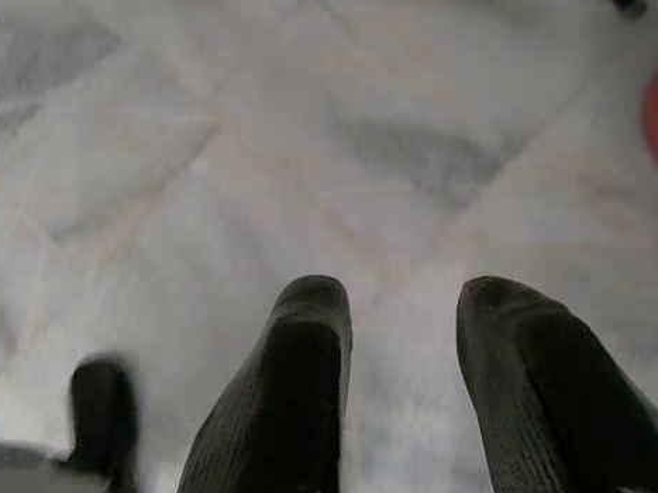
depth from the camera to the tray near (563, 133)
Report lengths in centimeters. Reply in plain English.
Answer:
I'd need a view that shows the tray, and this one doesn't.
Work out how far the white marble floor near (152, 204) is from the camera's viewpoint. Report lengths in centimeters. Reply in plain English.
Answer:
Seen from the camera, the white marble floor near (152, 204) lies at a depth of 68.8 centimeters.
